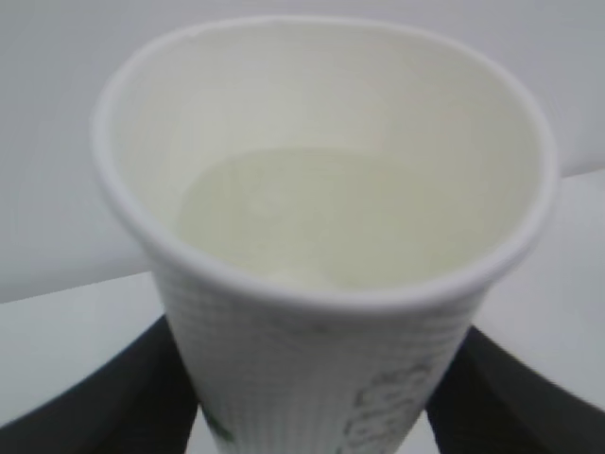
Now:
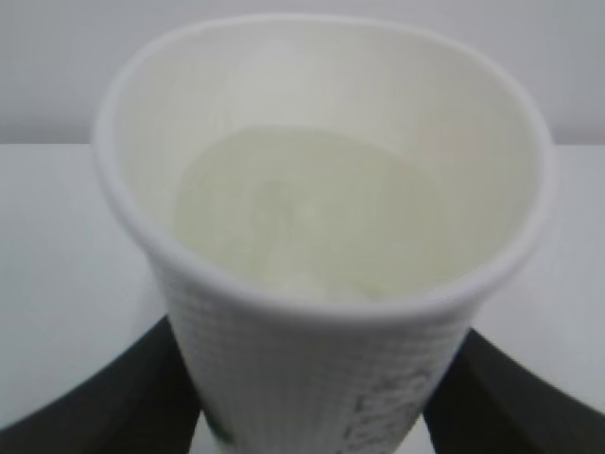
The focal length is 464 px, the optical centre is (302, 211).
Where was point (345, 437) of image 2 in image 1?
moved
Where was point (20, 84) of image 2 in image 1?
out of view
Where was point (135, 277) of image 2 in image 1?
out of view
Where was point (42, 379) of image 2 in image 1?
out of view
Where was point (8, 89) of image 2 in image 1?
out of view
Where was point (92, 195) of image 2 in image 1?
out of view
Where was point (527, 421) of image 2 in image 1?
on the gripper
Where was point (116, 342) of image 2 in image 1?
out of view
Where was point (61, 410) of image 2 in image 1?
on the gripper
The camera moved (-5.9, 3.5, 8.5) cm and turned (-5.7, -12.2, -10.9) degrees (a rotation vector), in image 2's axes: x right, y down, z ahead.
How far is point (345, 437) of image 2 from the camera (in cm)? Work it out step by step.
In image 1: it moved, so can't triangulate
Estimated depth ≈ 8.2 cm
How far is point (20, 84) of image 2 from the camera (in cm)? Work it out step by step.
In image 1: out of view, so can't triangulate
Estimated depth ≈ 27.8 cm
